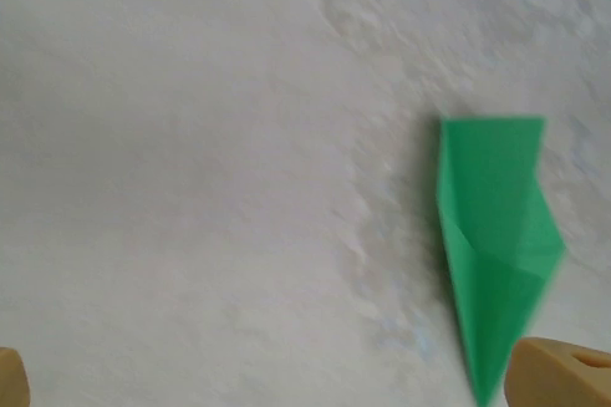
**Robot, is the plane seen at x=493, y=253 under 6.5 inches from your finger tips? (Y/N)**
N

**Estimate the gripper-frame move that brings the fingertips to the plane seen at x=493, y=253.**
right 6.0 inches, down 4.1 inches, forward 7.7 inches

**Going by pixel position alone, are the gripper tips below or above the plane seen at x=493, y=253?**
below

